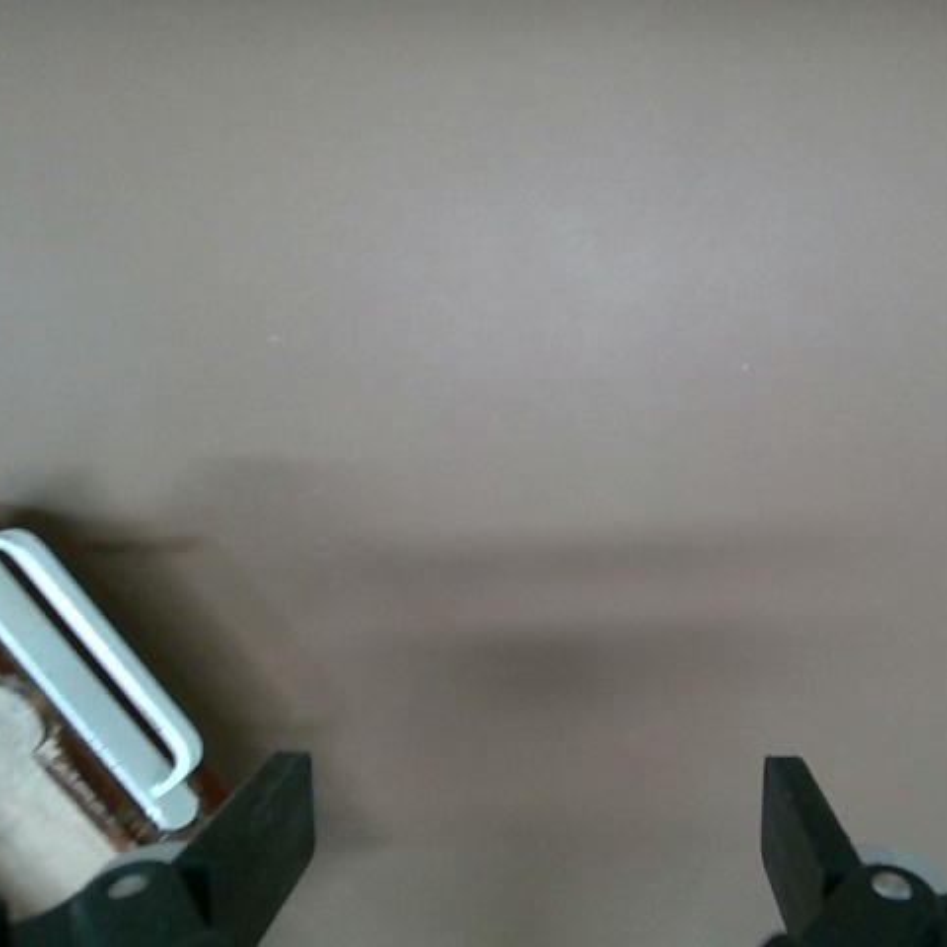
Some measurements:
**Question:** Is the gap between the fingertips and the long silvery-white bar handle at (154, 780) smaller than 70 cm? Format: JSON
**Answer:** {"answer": true}

